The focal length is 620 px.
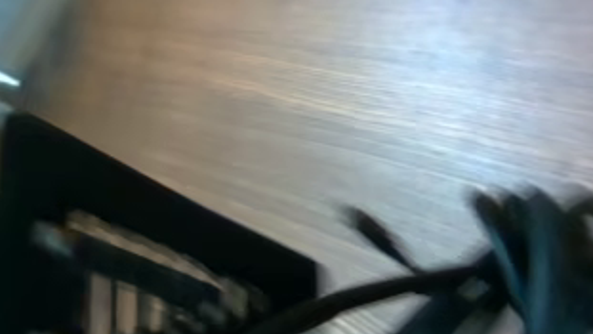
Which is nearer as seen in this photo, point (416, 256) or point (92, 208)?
point (92, 208)

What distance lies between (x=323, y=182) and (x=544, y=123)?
0.160 m

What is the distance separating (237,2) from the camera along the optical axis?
1.985ft

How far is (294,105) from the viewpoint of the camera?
0.530m

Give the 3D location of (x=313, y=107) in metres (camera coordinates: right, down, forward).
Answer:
(0.011, -0.047, 0.515)

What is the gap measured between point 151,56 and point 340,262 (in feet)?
1.164

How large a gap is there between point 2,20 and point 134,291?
0.283 ft

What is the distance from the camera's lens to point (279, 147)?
1.748 ft

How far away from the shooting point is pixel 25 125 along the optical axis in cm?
11.3

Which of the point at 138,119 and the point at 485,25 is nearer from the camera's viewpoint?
the point at 485,25

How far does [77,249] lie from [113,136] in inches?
24.68

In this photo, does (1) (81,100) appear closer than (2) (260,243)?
No

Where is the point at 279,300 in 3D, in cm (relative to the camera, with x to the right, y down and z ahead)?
(-0.4, 3.0, 13.9)

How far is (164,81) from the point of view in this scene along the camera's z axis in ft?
2.184

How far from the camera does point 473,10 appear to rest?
0.440m

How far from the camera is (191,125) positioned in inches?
24.42

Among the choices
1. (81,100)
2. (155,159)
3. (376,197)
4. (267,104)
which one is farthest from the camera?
(81,100)

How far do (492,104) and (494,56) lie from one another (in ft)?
0.101

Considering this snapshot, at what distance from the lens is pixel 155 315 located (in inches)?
5.08

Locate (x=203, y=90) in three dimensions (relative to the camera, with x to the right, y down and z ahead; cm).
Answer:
(-9.4, -7.6, 61.5)

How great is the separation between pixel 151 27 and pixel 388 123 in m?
0.353

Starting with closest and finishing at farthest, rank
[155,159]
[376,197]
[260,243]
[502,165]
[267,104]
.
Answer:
[260,243]
[502,165]
[376,197]
[267,104]
[155,159]

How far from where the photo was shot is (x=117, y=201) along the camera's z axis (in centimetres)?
12.2
